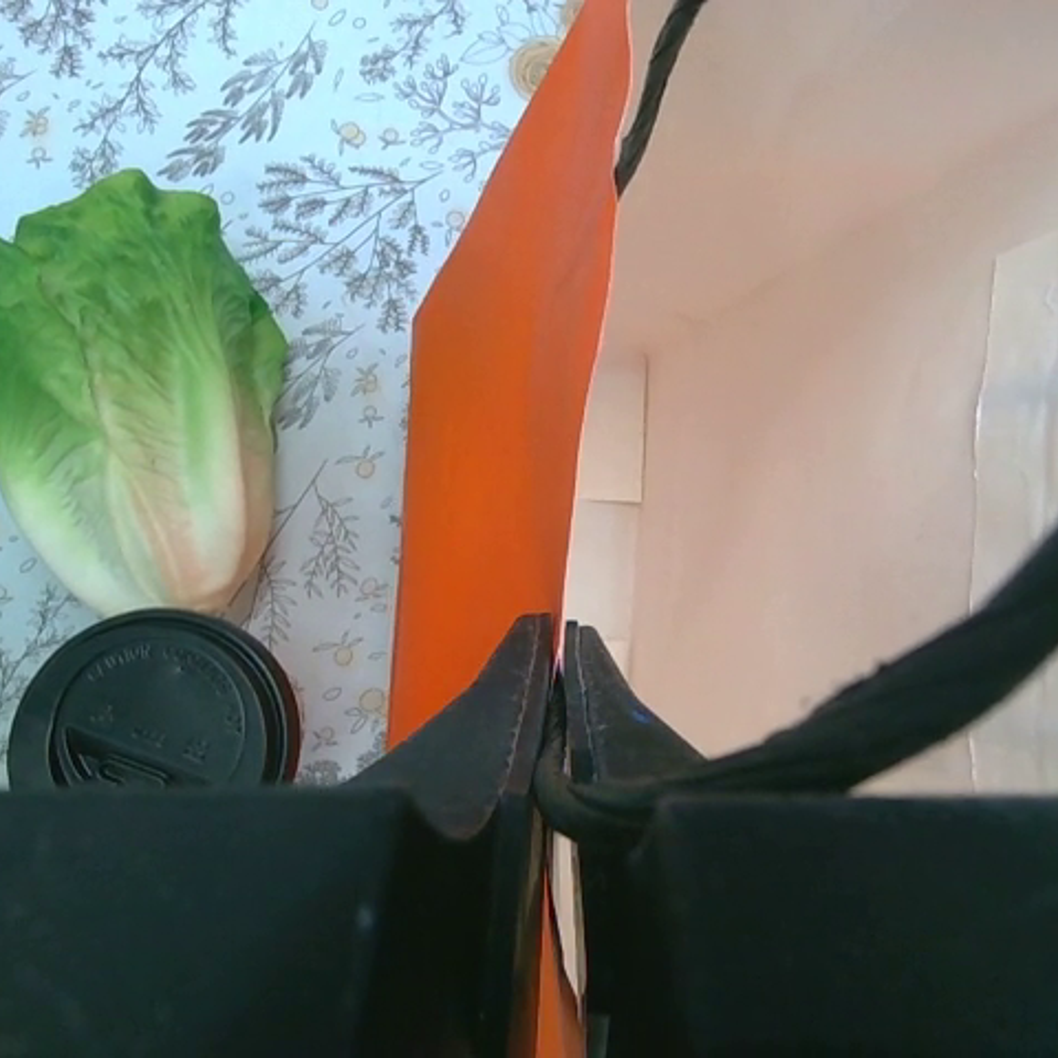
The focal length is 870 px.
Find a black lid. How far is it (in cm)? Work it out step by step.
Position in the image: (159, 695)
Edges: (24, 699), (293, 695)
Size in pixels = √((293 - 24)² + (699 - 695)²) = 269 px
True size ≈ 8.2 cm
Depth = focal length × true size / size in pixels = 870 × 8.2 / 269 = 26.5 cm
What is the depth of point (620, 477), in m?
0.376
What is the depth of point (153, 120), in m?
0.420
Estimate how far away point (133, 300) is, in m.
0.328
